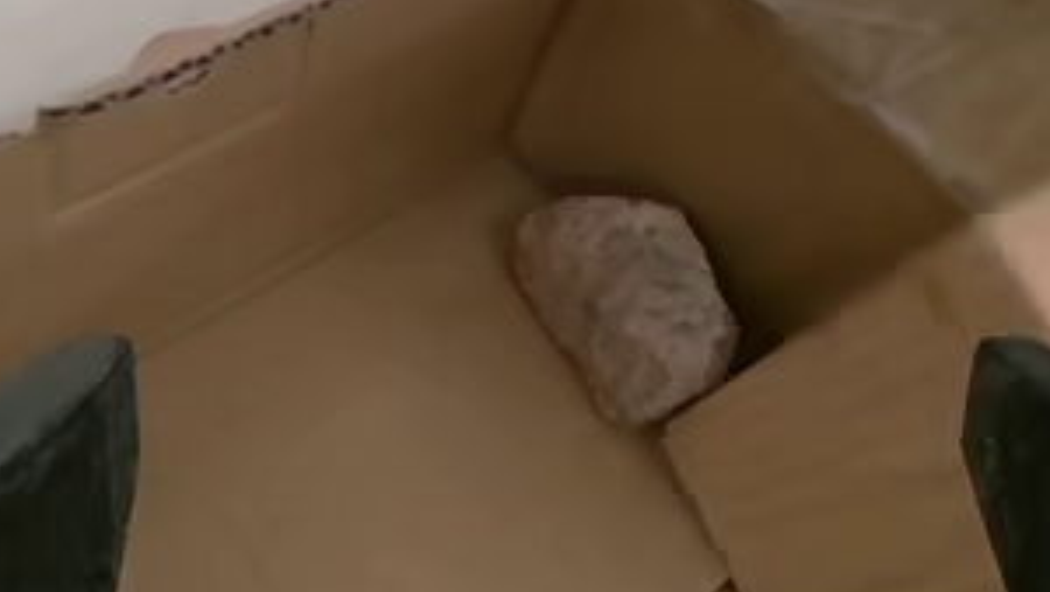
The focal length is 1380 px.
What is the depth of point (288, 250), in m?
0.332
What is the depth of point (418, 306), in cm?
34.6
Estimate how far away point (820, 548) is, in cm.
28.7
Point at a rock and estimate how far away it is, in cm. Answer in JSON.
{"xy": [614, 271], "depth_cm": 32.8}
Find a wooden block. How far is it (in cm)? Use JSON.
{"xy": [824, 474], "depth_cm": 28.0}
